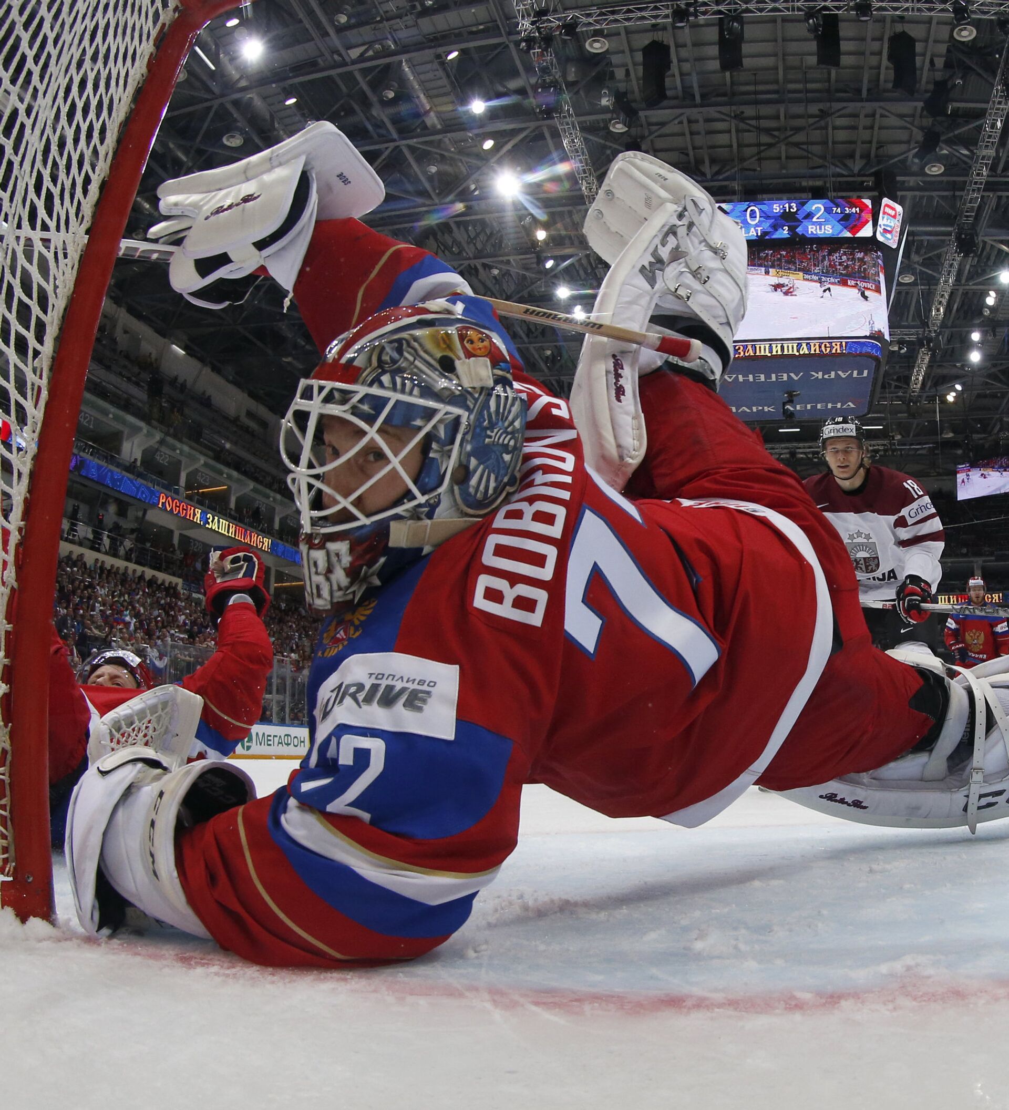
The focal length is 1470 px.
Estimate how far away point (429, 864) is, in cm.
144.0
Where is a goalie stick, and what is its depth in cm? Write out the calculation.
Pixel: (503, 308)
Opposite edges: (37, 235), (697, 347)
Apparent size = √((697 − 37)² + (347 − 235)²) = 669 px
True size ≈ 88.0 cm
Depth = focal length × true size ÷ apparent size = 1470 × 88.0 ÷ 669 = 193.4 cm
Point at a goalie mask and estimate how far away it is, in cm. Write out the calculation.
Pixel: (399, 446)
Opposite edges: (310, 606), (467, 320)
Apparent size = √((467 − 310)² + (606 − 320)²) = 326 px
True size ≈ 34.6 cm
Depth = focal length × true size ÷ apparent size = 1470 × 34.6 ÷ 326 = 156.0 cm
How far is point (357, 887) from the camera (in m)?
1.425
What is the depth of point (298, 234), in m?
1.928
